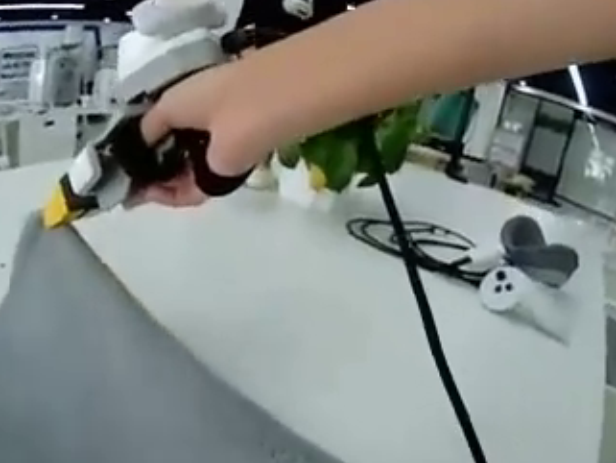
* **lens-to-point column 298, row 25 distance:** 152.6 cm
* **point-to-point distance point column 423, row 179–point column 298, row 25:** 81.1 cm
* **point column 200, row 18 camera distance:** 22.9 cm
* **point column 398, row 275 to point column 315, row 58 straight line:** 41.0 cm
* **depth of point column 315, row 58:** 17.1 cm
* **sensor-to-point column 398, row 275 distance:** 53.9 cm
